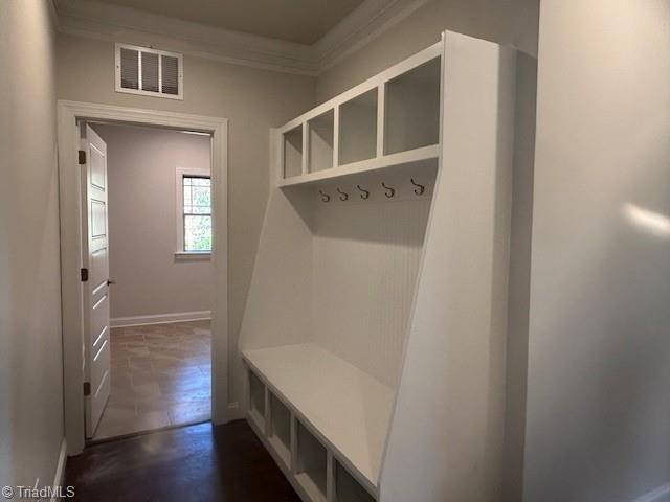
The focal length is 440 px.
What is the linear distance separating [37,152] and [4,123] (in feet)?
2.16

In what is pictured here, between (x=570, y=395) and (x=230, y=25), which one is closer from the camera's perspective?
(x=570, y=395)

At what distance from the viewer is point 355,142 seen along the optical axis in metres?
2.38

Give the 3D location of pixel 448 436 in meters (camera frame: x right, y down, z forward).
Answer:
(0.43, 0.71, 1.67)

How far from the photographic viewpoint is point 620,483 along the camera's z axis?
1.92 meters

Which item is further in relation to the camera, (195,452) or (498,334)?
(195,452)

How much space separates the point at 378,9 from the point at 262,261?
67.1 inches

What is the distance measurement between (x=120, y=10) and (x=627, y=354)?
3222 mm

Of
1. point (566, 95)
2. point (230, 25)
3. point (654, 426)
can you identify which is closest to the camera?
point (566, 95)

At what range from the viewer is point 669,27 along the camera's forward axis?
1.73 m

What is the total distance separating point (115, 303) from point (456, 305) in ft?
17.1

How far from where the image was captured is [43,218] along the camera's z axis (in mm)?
2037

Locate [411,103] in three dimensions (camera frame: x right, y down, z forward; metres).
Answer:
(0.36, -0.68, 2.03)

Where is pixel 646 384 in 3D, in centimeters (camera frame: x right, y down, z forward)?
(137, 59, 193)

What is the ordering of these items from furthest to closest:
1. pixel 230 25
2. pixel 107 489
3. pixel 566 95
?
pixel 230 25, pixel 107 489, pixel 566 95

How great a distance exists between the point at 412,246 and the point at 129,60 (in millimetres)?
2098

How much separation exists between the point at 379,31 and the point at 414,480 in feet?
7.72

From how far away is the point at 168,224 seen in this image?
593cm

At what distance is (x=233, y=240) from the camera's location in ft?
10.0

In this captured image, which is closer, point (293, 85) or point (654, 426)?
point (654, 426)

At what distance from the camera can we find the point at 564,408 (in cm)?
175

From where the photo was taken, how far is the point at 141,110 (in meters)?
2.77

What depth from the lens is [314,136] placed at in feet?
8.82
